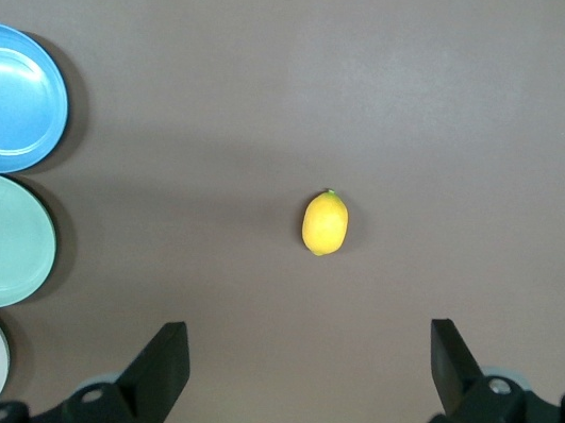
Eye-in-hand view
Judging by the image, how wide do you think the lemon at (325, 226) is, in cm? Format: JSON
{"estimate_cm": 6.0}
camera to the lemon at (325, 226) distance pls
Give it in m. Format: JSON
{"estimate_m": 0.554}
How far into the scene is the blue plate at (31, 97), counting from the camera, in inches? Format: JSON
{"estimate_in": 21.8}
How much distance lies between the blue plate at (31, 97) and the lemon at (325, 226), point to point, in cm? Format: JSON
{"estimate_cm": 43.6}
